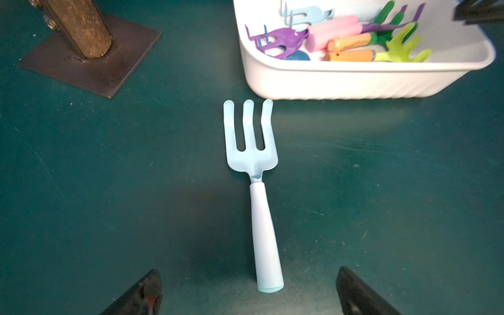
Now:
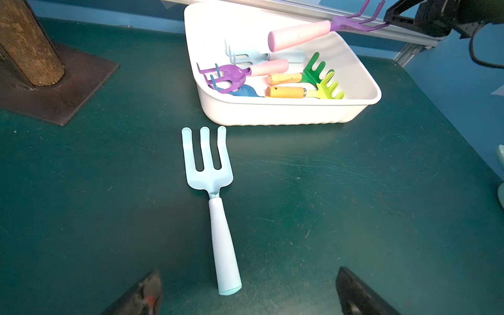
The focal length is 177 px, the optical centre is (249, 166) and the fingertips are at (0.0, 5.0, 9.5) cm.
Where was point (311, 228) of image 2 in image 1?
[370, 228]
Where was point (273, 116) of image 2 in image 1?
[331, 87]
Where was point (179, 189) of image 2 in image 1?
[219, 170]
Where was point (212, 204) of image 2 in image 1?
[254, 189]
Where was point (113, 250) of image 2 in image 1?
[153, 227]
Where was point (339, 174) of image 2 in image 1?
[411, 164]
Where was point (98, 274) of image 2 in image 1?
[140, 249]
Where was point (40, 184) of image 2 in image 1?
[91, 156]
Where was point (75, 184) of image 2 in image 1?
[121, 158]
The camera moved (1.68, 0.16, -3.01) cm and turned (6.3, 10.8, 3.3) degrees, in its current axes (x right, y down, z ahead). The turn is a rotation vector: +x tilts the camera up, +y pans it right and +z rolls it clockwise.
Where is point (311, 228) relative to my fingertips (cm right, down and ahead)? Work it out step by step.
Same point in image 1: (370, 228)
Lens distortion: small
Without the rotation = (370, 228) rotated by (-6.3, -10.8, -3.3) degrees = (333, 237)
Parallax in x = 333 - 311 = 22 px
Pixels from centre = 333 - 249 = 84 px
Depth = (focal length * move right - pixels from centre * move ahead) / parallax = (177 * 1.68 - 84 * (-3.01)) / 22 = (297.36 - (-252.84)) / 22 = 550.2 / 22 = 25.0 cm
Right of the camera ≈ 8.8 cm
Down from the camera ≈ 8.2 cm
Offset = (right, down, depth) - fingertips = (8.8, 8.2, 25.0) - (0.0, 5.0, 9.5) = (8.8, 3.2, 15.5) cm
Is that point where the fingertips would close? no
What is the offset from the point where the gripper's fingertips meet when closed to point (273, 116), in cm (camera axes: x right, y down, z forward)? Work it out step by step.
Same point in image 1: (331, 87)
Lens distortion: small
Without the rotation = (331, 87) rotated by (-6.3, -10.8, -3.3) degrees = (287, 110)
Parallax in x = 287 - 273 = 14 px
Pixels from centre = 287 - 249 = 38 px
Depth = (focal length * move right - pixels from centre * move ahead) / parallax = (177 * 1.68 - 38 * (-3.01)) / 14 = (297.36 - (-114.38)) / 14 = 411.74 / 14 = 29.4 cm
Right of the camera ≈ 4.1 cm
Down from the camera ≈ -7.8 cm
Offset = (right, down, depth) - fingertips = (4.1, -7.8, 29.4) - (0.0, 5.0, 9.5) = (4.1, -12.8, 19.9) cm
Is that point where the fingertips would close? no
